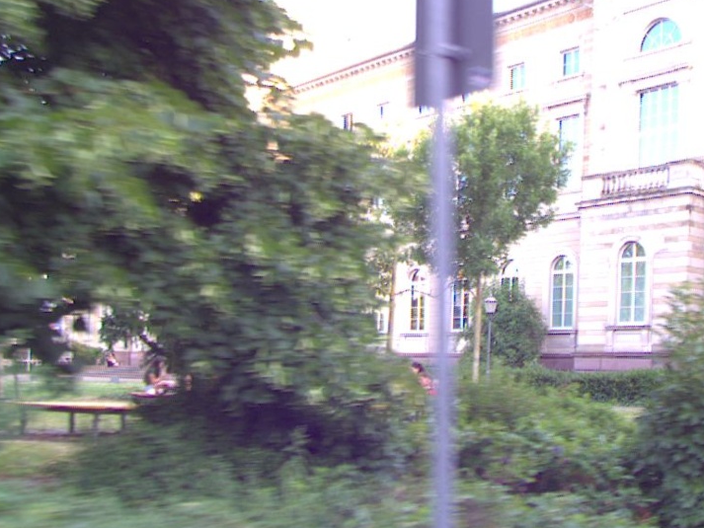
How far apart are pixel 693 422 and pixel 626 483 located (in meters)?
0.80

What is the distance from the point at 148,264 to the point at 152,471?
1.20m

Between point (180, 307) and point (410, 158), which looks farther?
point (410, 158)

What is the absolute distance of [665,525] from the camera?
6683 millimetres

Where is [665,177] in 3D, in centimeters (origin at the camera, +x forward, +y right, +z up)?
(4051, 1298, 339)

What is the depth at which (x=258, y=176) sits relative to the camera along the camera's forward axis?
6628mm

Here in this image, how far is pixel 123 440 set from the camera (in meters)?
5.78

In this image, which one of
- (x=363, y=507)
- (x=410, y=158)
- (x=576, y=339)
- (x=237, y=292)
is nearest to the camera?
(x=363, y=507)

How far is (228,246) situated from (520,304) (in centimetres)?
3864

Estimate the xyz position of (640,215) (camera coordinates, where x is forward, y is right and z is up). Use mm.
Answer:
(39440, 11638, 1832)

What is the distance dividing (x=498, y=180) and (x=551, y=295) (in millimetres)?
23867

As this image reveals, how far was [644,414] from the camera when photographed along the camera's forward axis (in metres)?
6.81

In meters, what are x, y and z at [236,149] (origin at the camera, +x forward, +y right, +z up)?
(6.55, -0.74, 0.70)

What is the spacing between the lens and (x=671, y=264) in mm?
38050

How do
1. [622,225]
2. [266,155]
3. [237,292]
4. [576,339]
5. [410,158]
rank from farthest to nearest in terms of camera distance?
[576,339] → [622,225] → [410,158] → [266,155] → [237,292]

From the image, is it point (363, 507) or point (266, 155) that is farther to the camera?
point (266, 155)

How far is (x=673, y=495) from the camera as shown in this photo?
6623mm

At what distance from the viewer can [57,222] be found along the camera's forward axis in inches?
226

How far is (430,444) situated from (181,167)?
272 cm

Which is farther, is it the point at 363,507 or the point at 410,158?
the point at 410,158

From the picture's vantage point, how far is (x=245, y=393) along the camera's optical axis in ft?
19.3

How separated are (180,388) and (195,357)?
3.14 feet

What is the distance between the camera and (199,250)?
5.96 metres
